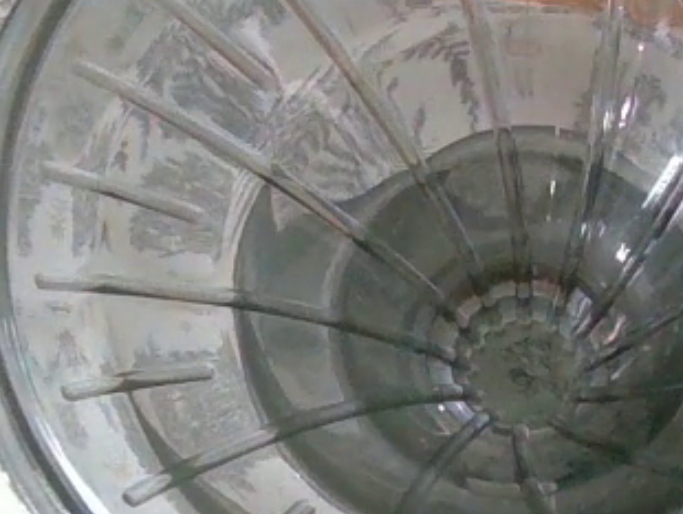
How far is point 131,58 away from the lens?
0.333 feet

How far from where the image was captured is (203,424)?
0.101m

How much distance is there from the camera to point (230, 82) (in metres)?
0.112

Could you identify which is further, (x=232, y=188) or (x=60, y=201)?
(x=232, y=188)

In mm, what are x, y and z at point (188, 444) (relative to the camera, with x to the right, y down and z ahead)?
(-17, 21, 97)

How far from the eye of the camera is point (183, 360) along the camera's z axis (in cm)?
10.5

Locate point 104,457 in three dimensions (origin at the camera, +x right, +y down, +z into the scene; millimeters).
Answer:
(-23, 19, 84)

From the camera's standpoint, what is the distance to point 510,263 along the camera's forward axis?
0.469 feet

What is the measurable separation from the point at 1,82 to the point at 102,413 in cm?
3.3

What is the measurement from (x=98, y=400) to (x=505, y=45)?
0.072m

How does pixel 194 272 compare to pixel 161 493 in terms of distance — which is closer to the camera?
pixel 161 493

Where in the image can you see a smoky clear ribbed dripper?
[516,272]

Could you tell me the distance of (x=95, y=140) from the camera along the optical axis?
9.9 centimetres

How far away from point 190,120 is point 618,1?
0.057 m

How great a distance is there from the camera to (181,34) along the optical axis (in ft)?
0.347

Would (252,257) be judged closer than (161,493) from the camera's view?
No

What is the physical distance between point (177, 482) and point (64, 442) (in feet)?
0.046

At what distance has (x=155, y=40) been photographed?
0.104 m
